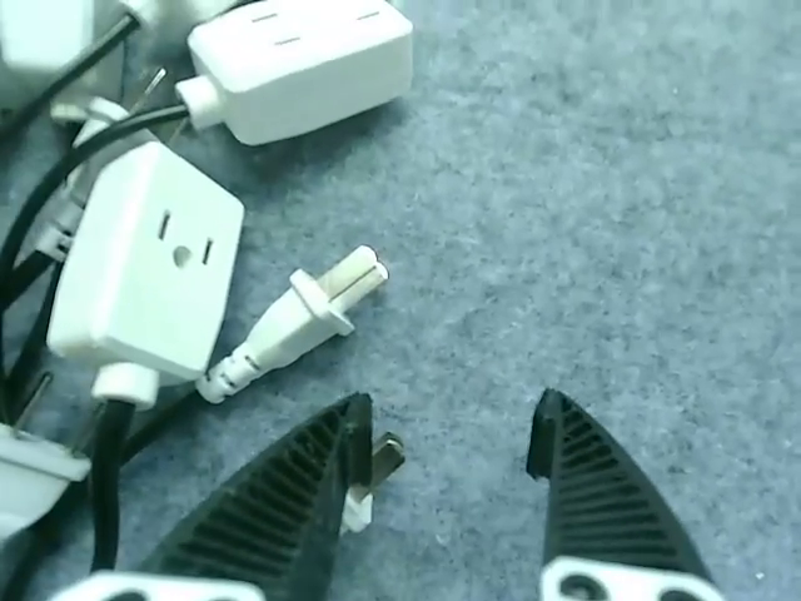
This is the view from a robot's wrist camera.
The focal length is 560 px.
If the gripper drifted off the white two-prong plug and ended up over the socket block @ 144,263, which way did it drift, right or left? left
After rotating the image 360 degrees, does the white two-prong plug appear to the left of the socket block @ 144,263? no
